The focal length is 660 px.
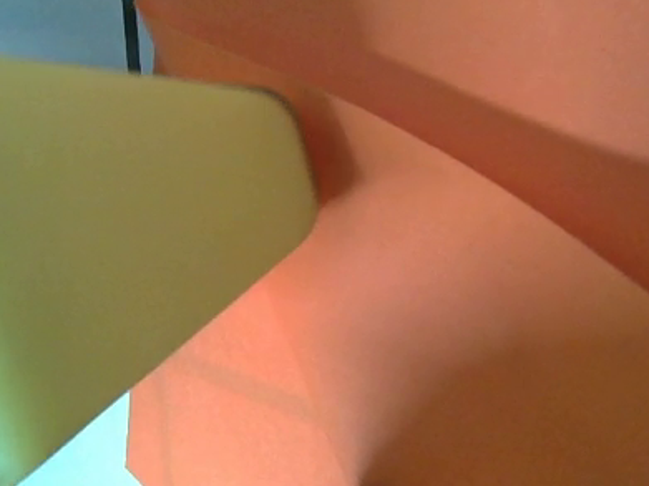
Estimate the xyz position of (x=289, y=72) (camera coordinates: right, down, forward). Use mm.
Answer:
(-5, -22, 89)

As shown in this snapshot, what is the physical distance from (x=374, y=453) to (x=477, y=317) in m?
0.027

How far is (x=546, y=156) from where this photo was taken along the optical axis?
0.067 metres

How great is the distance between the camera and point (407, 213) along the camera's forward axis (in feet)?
0.258

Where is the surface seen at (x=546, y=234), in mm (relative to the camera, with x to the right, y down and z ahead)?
(23, -1, 67)

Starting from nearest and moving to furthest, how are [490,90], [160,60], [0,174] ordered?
[0,174]
[490,90]
[160,60]

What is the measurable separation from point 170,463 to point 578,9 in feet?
0.349

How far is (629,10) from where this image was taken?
0.196ft

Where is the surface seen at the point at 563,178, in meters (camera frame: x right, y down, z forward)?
(0.024, -0.006, 0.066)

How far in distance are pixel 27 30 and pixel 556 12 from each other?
0.370 feet

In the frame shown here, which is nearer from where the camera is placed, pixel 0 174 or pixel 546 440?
pixel 0 174

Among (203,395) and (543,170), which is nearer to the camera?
(543,170)

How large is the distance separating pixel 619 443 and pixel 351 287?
37mm

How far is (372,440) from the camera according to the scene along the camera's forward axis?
88 millimetres

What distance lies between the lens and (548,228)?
2.64 inches

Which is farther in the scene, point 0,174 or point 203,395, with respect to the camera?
point 203,395

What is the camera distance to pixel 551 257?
6.7 centimetres

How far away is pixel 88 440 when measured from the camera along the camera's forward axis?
0.152 m

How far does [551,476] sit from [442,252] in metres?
0.028

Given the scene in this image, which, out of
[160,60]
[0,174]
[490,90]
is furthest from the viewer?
[160,60]

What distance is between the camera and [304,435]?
9.8 cm

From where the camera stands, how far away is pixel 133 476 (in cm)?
14.0
